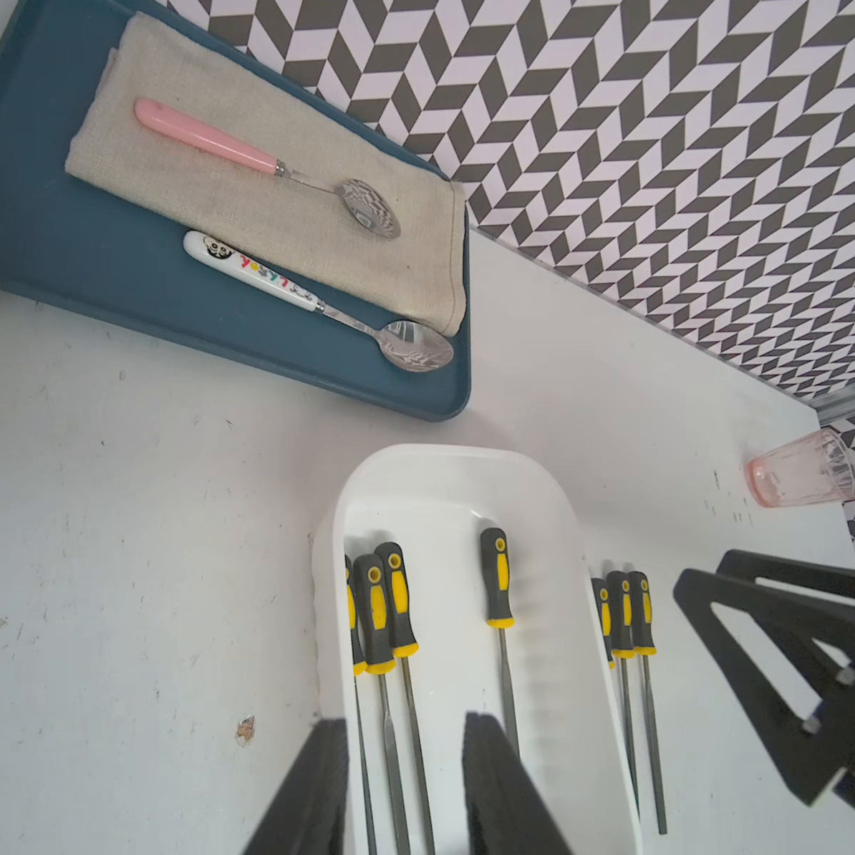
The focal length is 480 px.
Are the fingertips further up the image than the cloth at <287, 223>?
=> No.
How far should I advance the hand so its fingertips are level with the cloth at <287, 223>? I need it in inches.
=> About 12.2 in.
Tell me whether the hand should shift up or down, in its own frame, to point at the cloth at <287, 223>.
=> For pointing at the cloth at <287, 223>, the required vertical shift in the tool frame is up.
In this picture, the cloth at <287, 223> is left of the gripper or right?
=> Left, that's it.
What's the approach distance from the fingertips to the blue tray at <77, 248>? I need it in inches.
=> Still 9.3 in.
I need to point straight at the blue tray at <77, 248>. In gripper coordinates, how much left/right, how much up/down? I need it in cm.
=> It's 17.1 cm to the left and 6.0 cm up.
